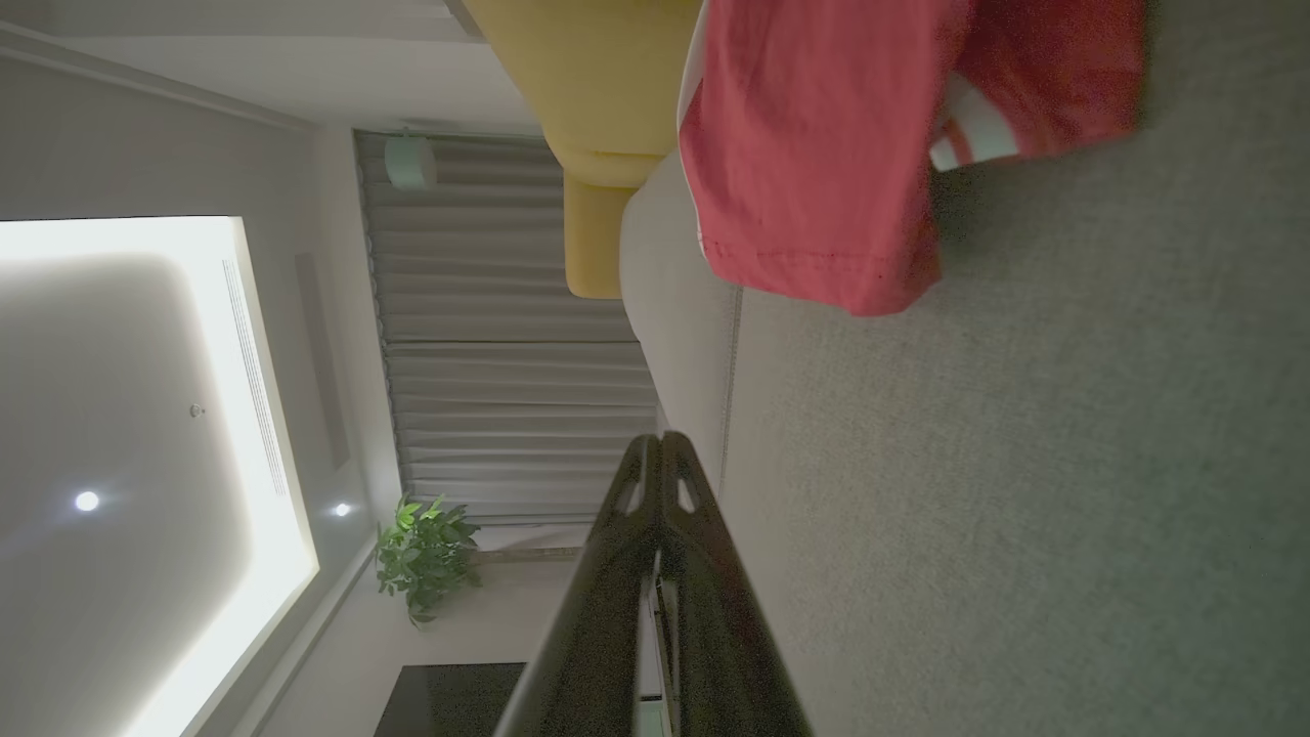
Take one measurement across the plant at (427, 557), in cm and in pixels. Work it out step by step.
Actual size ≈ 76.2 cm
Edges: (426, 510), (430, 621)
Apparent size = √((430 − 426)² + (621 − 510)²) = 111 px
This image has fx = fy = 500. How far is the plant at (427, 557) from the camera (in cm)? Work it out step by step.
Distance = focal length × actual size / apparent size = 500 × 76.2 / 111 = 343.2 cm
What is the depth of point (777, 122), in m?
0.169
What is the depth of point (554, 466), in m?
4.140
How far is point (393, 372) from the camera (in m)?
3.692
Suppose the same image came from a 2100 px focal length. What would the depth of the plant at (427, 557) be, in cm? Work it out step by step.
Distance = focal length × actual size / apparent size = 2100 × 76.2 / 111 = 1441.6 cm
